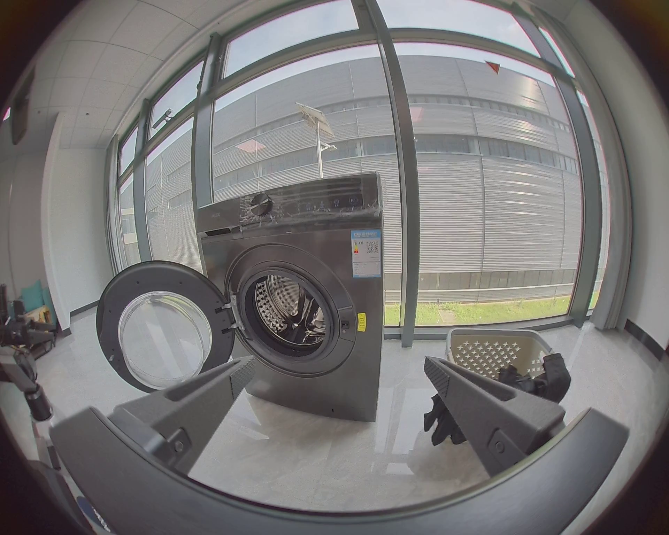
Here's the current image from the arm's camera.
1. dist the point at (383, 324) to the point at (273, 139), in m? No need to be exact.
1.28
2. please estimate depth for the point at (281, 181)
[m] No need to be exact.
1.09
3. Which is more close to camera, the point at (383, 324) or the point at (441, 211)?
point at (383, 324)
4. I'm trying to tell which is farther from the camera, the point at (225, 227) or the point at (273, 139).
point at (273, 139)
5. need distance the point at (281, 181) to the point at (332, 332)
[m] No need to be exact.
1.01
